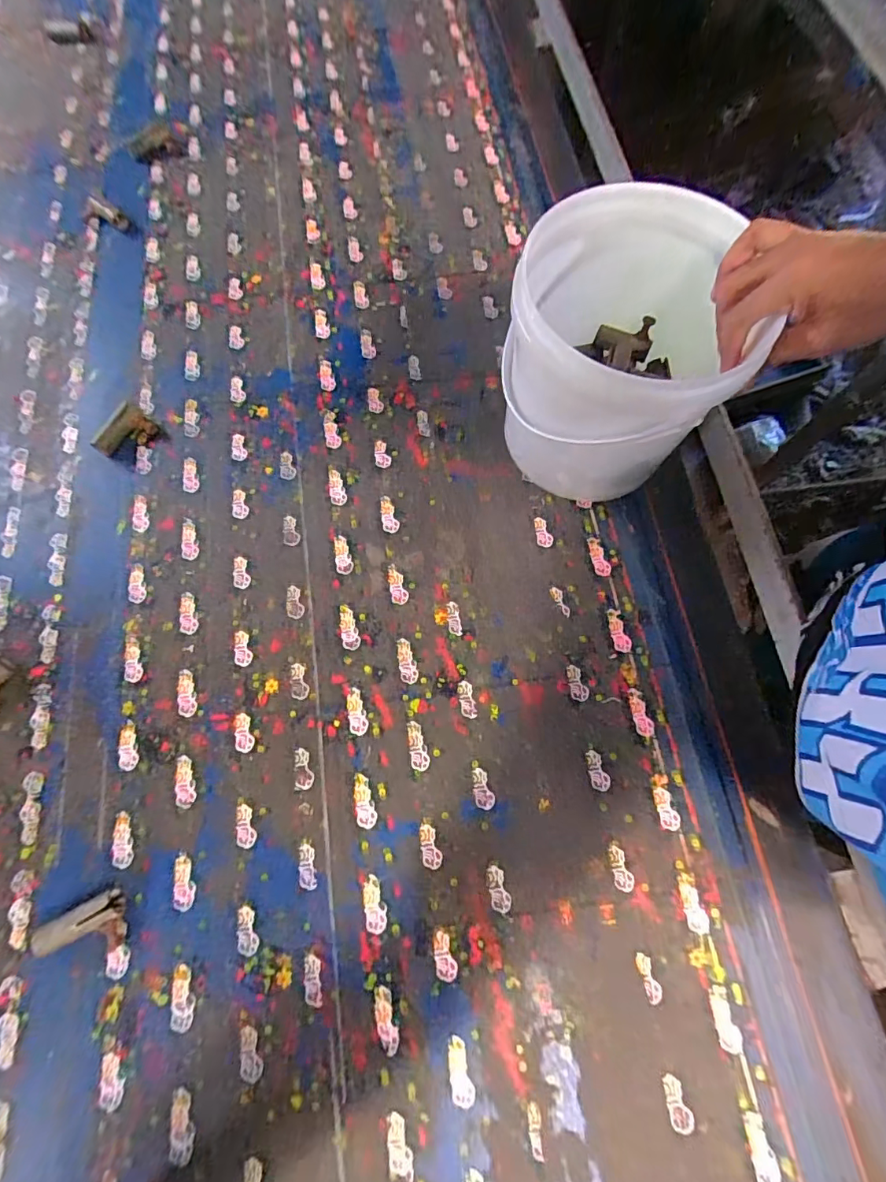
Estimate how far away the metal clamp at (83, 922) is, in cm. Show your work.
Opposite edges: (29, 946), (125, 902)
Physical size ≈ 8.2 cm
Size in pixels = √((125 − 29)² + (946 − 902)²) = 106 px
Focal length ≈ 490 px
Distance from the camera = focal length × physical size / size in pixels = 490 × 8.2 / 106 = 37.9 cm
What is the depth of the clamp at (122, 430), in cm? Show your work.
Opposite edges: (146, 412), (105, 457)
Physical size ≈ 6.4 cm
Size in pixels = √((146 − 105)² + (457 − 412)²) = 61 px
Distance from the camera = focal length × physical size / size in pixels = 490 × 6.4 / 61 = 51.4 cm
